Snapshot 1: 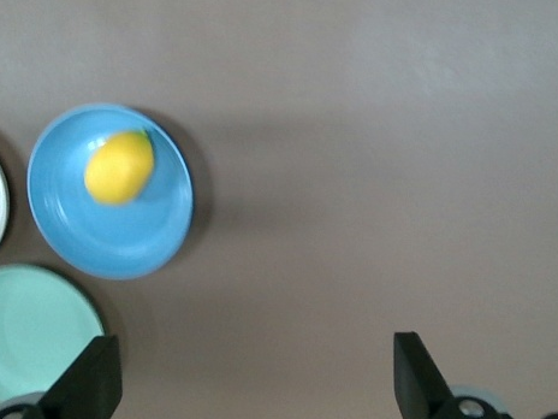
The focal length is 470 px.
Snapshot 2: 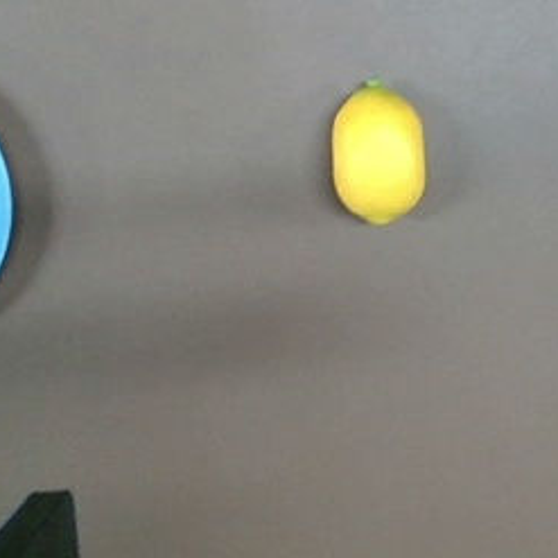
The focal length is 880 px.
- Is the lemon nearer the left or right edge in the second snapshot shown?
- right
